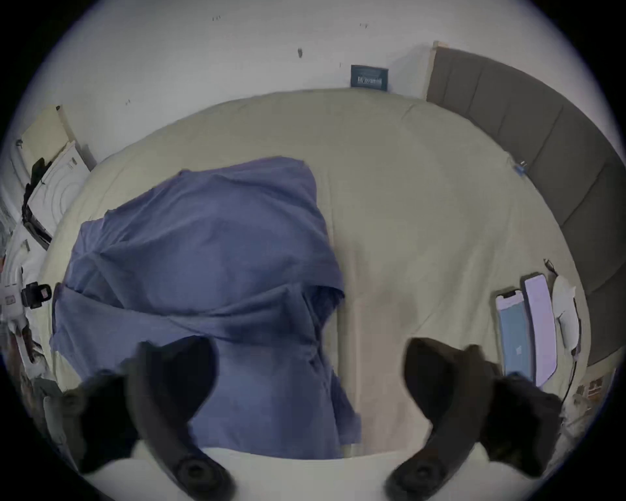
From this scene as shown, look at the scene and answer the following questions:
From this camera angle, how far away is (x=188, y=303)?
15.0 cm

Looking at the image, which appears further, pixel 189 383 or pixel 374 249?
pixel 374 249

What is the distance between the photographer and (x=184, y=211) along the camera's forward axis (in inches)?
7.58

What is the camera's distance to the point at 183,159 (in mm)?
311

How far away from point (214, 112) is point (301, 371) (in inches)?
36.33

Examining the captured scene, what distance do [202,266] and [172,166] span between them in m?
0.311

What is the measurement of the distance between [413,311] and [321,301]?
0.280ft

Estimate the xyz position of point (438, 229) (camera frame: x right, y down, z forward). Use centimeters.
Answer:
(15.3, -2.6, 19.2)

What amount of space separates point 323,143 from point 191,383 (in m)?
0.365

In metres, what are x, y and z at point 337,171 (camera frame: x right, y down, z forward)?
(0.035, -0.115, 0.250)

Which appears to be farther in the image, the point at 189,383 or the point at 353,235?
the point at 353,235

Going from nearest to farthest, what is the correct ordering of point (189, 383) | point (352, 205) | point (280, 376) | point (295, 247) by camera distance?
point (189, 383) < point (280, 376) < point (295, 247) < point (352, 205)

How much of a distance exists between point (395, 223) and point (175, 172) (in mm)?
399

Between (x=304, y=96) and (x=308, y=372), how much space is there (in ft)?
2.791

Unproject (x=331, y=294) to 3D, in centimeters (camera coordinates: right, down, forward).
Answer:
(1.5, 3.7, 15.5)

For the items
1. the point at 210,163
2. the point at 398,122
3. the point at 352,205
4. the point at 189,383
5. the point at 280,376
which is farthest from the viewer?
the point at 398,122

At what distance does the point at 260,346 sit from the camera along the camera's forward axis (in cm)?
13.6

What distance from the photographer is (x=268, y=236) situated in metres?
0.176

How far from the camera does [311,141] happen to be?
309 mm

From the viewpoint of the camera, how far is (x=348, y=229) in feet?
0.640

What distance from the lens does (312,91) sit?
636 mm

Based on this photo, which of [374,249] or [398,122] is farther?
[398,122]

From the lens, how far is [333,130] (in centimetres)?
33.7
